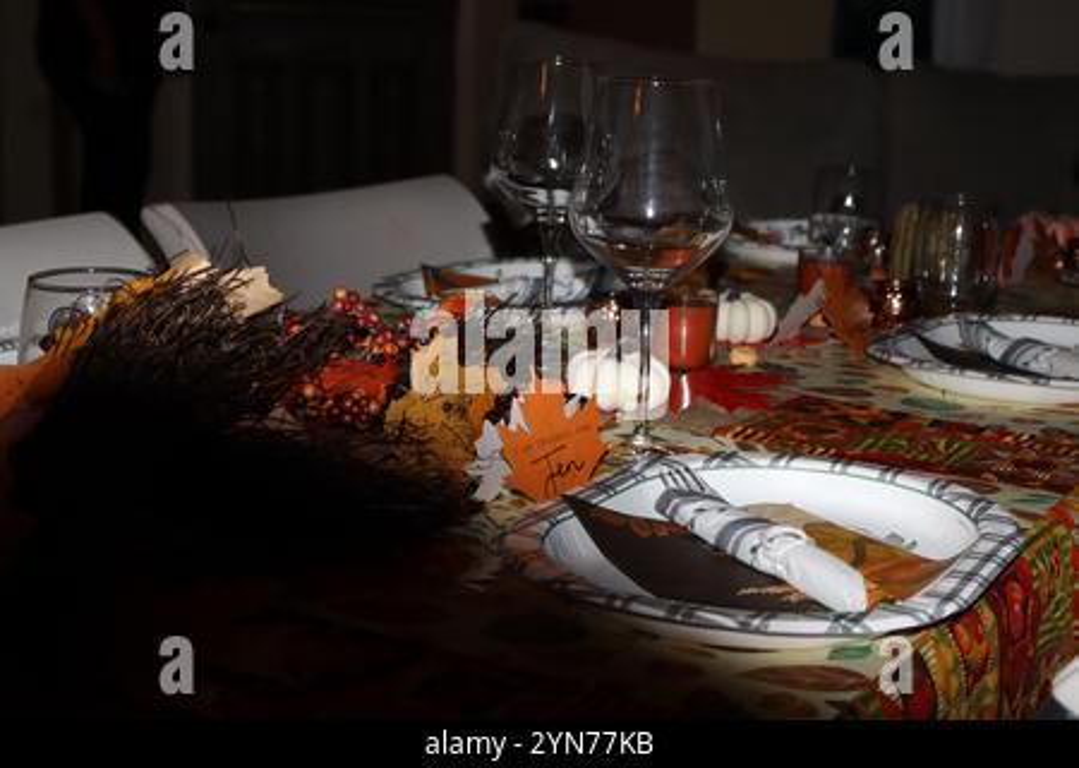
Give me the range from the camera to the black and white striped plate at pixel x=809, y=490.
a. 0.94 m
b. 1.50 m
b

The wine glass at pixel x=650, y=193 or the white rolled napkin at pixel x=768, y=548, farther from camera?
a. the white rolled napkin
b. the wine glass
b

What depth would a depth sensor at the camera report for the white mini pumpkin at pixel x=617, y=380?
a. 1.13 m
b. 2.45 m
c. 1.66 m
c

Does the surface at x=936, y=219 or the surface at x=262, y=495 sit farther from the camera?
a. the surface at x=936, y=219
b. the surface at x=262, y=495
a

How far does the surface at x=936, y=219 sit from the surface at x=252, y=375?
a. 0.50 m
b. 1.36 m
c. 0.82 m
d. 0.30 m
c

